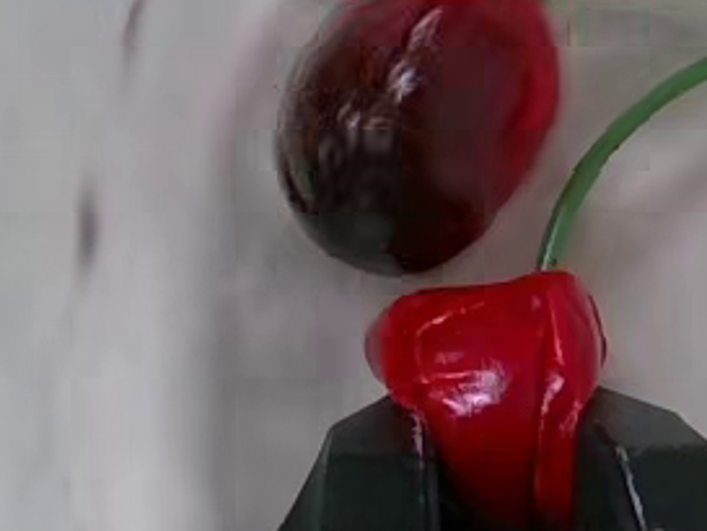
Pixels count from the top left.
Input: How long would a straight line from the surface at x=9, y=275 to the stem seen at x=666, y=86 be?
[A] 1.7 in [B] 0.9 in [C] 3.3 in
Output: [C]
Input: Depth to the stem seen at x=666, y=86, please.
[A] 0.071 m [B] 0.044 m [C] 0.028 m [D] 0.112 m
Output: [D]
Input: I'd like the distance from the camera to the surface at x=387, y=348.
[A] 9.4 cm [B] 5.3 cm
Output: [A]
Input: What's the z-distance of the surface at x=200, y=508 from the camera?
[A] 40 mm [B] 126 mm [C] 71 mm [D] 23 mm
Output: [B]
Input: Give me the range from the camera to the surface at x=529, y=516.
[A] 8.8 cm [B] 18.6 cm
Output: [A]
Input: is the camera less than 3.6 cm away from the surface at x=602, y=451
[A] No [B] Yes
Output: [A]
